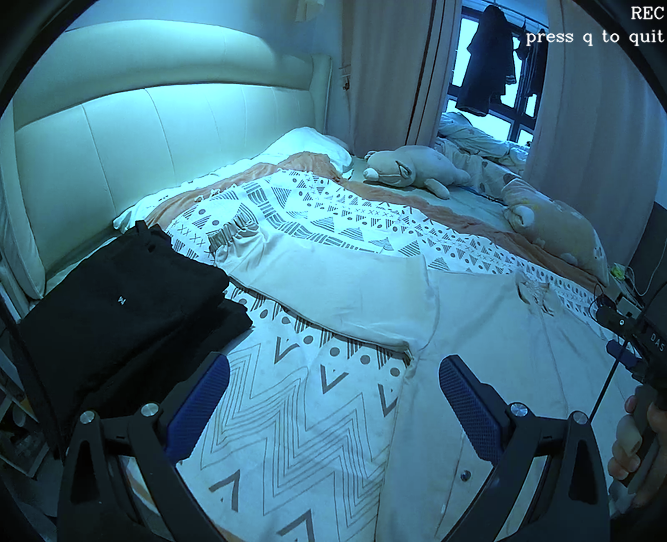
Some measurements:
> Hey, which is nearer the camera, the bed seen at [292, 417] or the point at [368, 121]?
the bed seen at [292, 417]
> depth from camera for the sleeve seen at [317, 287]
approximately 17.2 inches
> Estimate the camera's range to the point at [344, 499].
approximately 7.1 inches
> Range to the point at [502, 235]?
approximately 32.3 inches
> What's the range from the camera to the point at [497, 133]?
approximately 65.9 inches
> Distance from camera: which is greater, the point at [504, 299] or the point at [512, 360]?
the point at [504, 299]
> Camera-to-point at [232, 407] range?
approximately 9.5 inches
